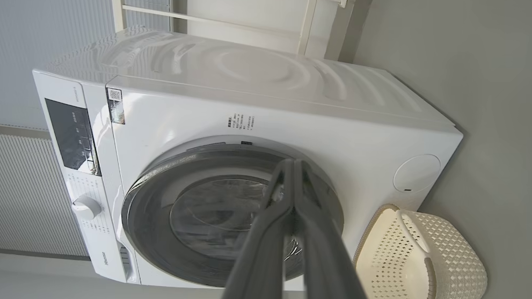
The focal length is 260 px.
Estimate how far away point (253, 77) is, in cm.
56.0
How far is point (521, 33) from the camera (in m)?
0.448
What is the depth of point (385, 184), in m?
0.564
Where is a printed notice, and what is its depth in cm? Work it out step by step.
Location: (241, 121)
Edge pixels: (227, 119), (254, 123)
Apparent size = √((254 - 227)² + (123 - 119)²) = 27 px
Actual size ≈ 4.7 cm
Distance = focal length · actual size / apparent size = 260 · 4.7 / 27 = 45.3 cm
